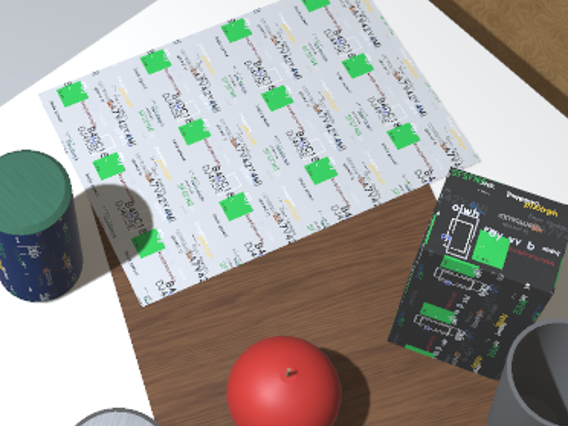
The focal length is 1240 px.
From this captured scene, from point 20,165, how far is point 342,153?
28.0 centimetres

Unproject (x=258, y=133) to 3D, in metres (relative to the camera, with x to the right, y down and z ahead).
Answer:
(-0.020, -0.064, 1.001)

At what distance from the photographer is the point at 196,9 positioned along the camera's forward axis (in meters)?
1.056

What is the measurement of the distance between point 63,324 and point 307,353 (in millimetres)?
193

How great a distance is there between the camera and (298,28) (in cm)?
105.2

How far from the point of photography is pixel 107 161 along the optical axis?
0.979m

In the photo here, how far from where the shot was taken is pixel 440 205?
0.802 m

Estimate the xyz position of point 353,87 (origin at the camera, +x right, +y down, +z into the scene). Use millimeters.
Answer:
(57, -104, 1028)

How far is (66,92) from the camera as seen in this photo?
1.006 metres

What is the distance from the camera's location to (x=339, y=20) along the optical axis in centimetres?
105.9

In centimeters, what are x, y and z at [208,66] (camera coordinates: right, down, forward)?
(-6.3, -12.3, 102.8)

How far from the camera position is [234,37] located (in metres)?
1.043

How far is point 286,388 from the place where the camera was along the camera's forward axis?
827 millimetres

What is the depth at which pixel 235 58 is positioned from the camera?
1033mm
